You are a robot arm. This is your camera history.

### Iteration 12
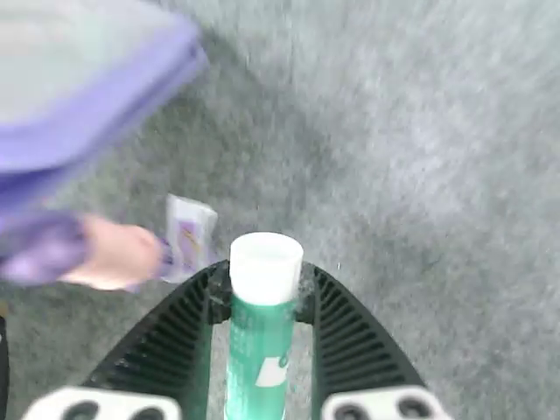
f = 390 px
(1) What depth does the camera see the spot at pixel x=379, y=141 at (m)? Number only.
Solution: 0.238

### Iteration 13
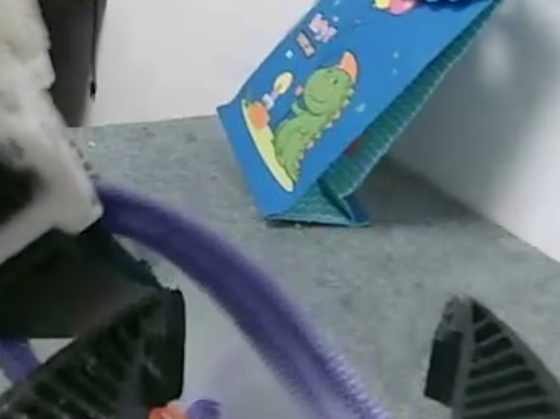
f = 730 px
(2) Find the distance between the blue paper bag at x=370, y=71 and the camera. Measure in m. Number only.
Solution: 0.553
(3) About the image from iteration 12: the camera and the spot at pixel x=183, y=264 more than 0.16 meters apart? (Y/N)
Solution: Y
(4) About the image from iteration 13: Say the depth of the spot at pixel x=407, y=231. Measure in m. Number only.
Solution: 0.581
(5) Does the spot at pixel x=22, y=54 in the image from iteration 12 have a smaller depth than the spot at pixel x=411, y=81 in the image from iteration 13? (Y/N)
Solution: Y
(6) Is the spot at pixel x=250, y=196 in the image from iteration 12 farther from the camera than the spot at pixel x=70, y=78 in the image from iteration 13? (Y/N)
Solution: N
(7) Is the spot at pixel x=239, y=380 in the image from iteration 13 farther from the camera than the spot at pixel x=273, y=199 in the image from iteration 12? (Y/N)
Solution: Y
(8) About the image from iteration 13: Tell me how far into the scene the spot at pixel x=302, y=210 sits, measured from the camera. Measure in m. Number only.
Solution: 0.559
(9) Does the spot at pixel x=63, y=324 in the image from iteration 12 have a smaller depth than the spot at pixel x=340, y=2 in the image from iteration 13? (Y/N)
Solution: Y
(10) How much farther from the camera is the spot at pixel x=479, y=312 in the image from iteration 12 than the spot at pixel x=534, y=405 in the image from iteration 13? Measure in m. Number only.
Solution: 0.135
